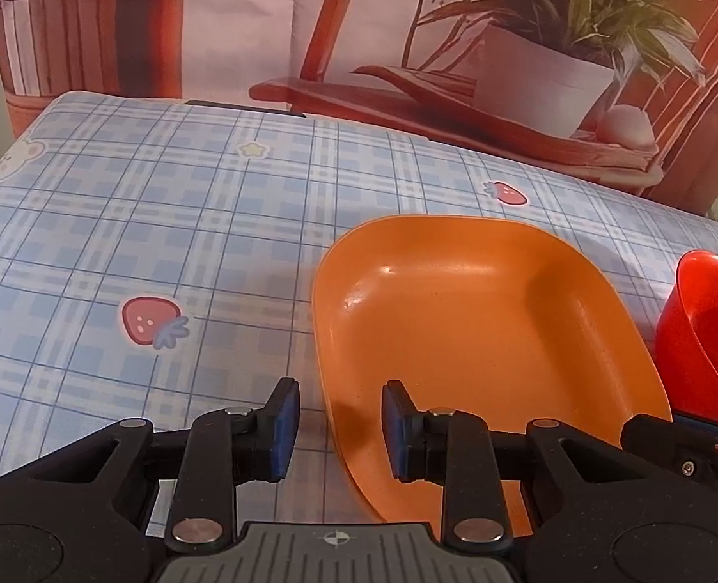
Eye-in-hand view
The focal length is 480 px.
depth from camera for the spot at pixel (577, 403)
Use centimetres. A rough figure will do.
19 cm.
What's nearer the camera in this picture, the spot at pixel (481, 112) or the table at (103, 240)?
The table at (103, 240).
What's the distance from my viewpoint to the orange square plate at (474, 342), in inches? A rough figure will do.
8 in.
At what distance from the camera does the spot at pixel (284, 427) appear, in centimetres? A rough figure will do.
11 cm.
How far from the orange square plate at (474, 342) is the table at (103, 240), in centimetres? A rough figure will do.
18 cm.
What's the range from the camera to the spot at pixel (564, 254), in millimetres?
214 mm.
